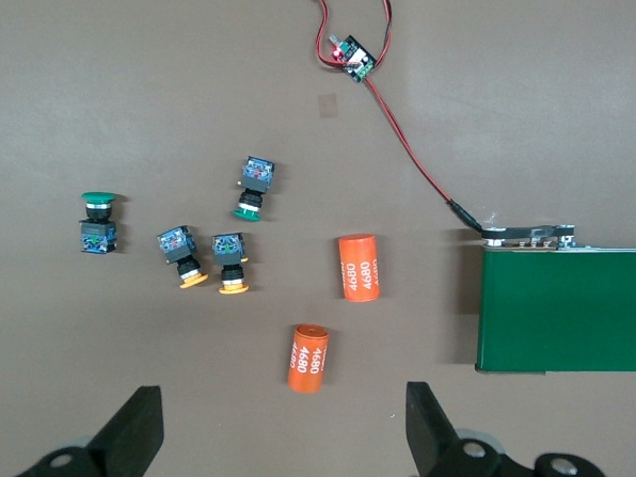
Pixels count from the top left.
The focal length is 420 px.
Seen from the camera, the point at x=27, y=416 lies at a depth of 60cm.
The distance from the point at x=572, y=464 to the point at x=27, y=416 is 73cm.
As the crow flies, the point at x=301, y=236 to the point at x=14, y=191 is 39cm.
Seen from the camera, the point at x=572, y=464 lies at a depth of 10cm.
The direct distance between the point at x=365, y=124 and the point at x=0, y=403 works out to 65cm.
